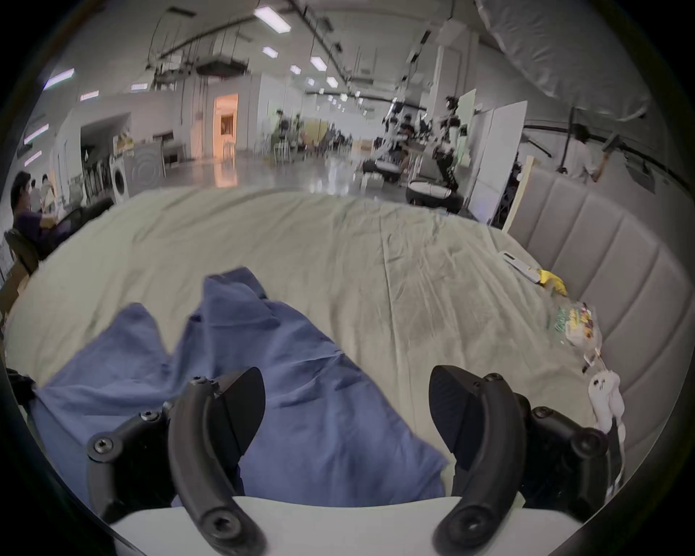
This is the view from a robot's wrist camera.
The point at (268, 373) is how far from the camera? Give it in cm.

About 18.6 centimetres.

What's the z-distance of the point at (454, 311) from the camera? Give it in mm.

About 306 millimetres.

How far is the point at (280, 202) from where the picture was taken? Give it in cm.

Roughly 59.3 centimetres from the viewpoint.

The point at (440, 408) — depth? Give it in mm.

Close to 89 millimetres.

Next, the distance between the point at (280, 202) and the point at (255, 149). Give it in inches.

Best guess: 258.8 inches.

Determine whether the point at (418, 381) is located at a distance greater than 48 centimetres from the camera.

no

